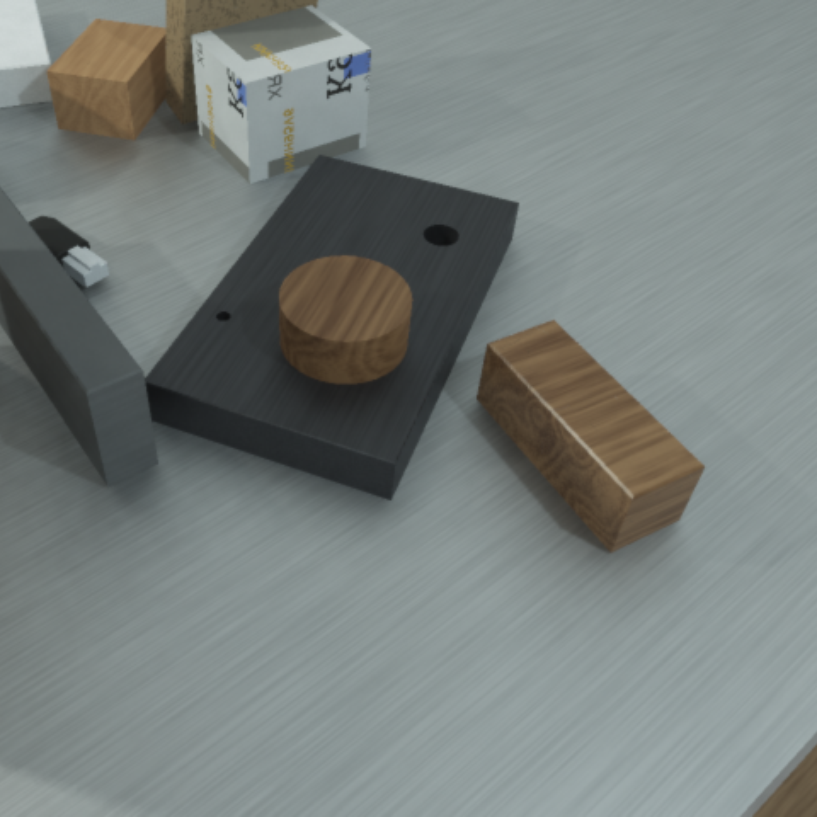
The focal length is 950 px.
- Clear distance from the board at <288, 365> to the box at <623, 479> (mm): 13
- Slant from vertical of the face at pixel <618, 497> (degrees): 1
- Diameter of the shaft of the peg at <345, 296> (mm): 46
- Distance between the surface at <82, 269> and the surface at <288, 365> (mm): 106
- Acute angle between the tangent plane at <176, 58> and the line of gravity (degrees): 1
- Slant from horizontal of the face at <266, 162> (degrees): 90
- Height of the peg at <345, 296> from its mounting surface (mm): 20
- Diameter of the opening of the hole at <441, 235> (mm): 15
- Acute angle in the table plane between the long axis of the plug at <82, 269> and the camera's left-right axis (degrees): 40
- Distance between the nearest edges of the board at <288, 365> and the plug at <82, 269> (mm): 53
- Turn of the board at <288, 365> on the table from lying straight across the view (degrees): 71
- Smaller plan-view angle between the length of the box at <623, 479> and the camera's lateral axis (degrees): 59
